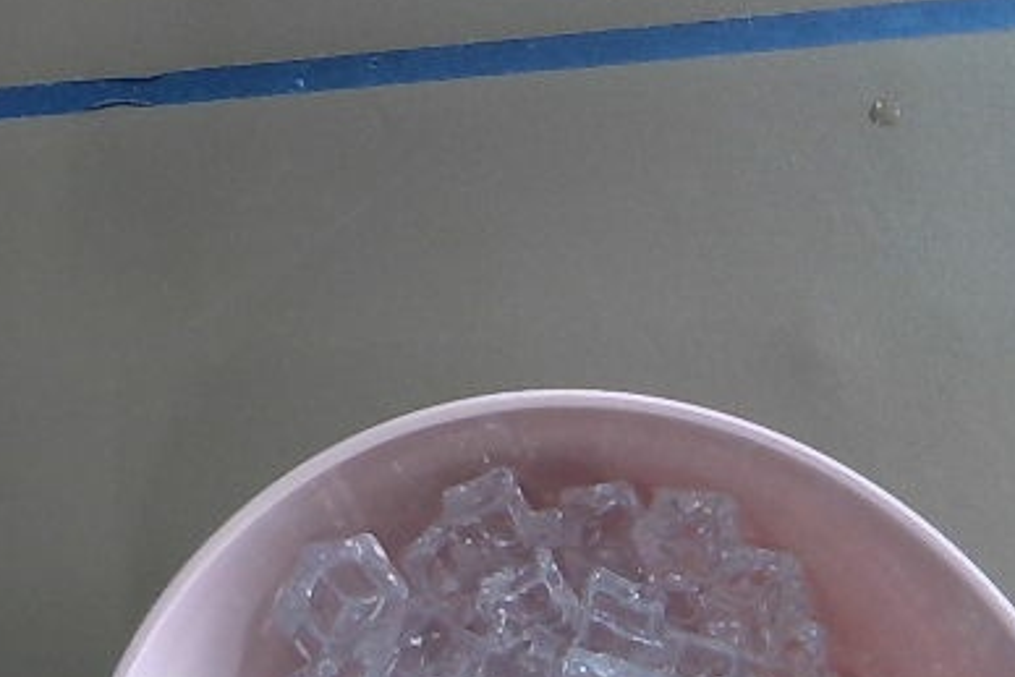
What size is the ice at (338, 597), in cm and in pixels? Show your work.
Physical span ~ 3.1 cm
Edges: (285, 632), (391, 564)
Span in the image = sqrt((391 - 285)**2 + (632 - 564)**2) = 126 px
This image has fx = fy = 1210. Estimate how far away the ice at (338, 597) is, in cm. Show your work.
Distance = focal length * physical span / span in the image = 1210 * 3.1 / 126 = 29.8 cm
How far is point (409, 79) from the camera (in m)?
0.353
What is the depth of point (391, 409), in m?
0.342
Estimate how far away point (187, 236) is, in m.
0.356
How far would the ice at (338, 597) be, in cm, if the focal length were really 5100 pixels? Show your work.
Distance = focal length * physical span / span in the image = 5100 * 3.1 / 126 = 125.5 cm
